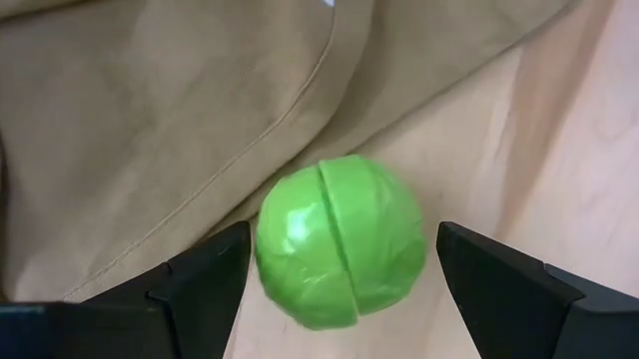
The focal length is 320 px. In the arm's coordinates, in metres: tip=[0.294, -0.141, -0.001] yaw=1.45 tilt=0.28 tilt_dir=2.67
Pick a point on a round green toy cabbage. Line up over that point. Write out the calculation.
Round green toy cabbage: at (340, 239)
Going straight down, the gripper lands at: (351, 238)
Offset right in the image ≈ -0.007 m
Offset up in the image ≈ 0.006 m
Image right, in the arm's axes = (cos(yaw), sin(yaw)) = (cos(1.45), sin(1.45)) = (0.121, 0.993)
Image up, in the arm's axes = (-sin(yaw), cos(yaw)) = (-0.993, 0.121)
Move = offset right × image right + offset up × image up = -0.007 × (0.121, 0.993) + 0.006 × (-0.993, 0.121) = (-0.007, -0.006) m
Target = tip + move = (0.294, -0.141) + (-0.007, -0.006) = (0.287, -0.147) m
Length of the move = √((-0.007)² + (-0.006)²) = 0.009 m
Lined up before moving (within 0.02 m)? 0.009 < 0.02, so yes
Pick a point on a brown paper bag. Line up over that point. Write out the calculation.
Brown paper bag: at (150, 110)
Going straight down, the gripper lands at: (351, 238)
Offset right in the image ≈ -0.067 m
Offset up in the image ≈ 0.043 m
Image right, in the arm's axes = (cos(yaw), sin(yaw)) = (cos(1.45), sin(1.45)) = (0.121, 0.993)
Image up, in the arm's axes = (-sin(yaw), cos(yaw)) = (-0.993, 0.121)
Move = offset right × image right + offset up × image up = -0.067 × (0.121, 0.993) + 0.043 × (-0.993, 0.121) = (-0.051, -0.061) m
Target = tip + move = (0.294, -0.141) + (-0.051, -0.061) = (0.243, -0.202) m
Length of the move = √((-0.051)² + (-0.061)²) = 0.080 m
Lined up before moving (within 0.02 m)? 0.080 ≥ 0.02, so no
